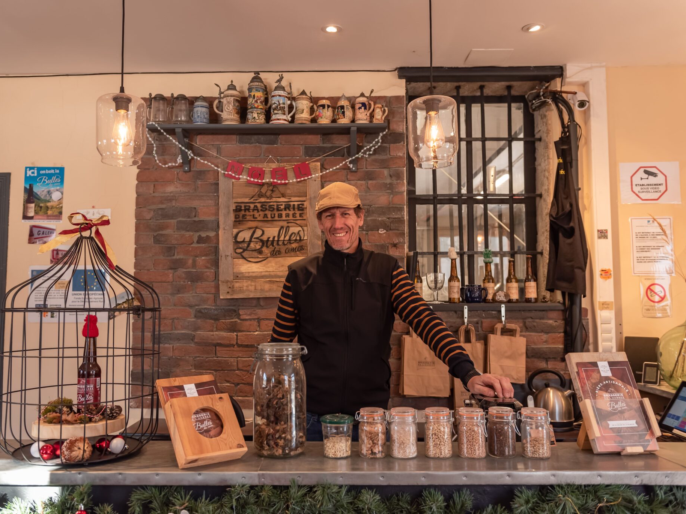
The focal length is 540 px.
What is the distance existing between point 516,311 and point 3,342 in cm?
273

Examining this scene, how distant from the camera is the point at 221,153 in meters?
3.25

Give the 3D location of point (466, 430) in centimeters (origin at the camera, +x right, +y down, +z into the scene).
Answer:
(31, 44, 135)

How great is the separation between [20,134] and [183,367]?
1771 millimetres

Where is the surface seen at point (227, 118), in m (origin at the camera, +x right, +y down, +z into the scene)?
(-0.67, -0.80, 3.12)

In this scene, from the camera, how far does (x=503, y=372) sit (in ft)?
9.86

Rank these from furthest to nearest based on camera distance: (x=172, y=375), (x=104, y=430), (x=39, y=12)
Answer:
(x=172, y=375), (x=39, y=12), (x=104, y=430)

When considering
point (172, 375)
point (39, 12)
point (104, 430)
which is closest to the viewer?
point (104, 430)

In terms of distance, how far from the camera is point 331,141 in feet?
10.6

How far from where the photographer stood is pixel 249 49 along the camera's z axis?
9.79 ft

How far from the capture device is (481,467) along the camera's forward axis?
1.26 m

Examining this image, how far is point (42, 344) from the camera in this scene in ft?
10.8

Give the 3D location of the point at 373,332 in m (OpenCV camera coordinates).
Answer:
(0.11, 0.28, 1.99)

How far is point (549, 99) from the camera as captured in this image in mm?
3231

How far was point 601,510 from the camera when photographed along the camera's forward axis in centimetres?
122

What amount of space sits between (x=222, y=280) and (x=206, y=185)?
1.92ft

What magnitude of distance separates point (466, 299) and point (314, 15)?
179 centimetres

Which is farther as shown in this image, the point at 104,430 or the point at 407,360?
the point at 407,360

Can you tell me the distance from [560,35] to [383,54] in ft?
3.12

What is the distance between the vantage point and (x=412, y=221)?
11.5ft

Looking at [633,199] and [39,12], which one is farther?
[633,199]

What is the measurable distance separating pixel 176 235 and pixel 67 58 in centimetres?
118

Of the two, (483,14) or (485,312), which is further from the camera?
(485,312)
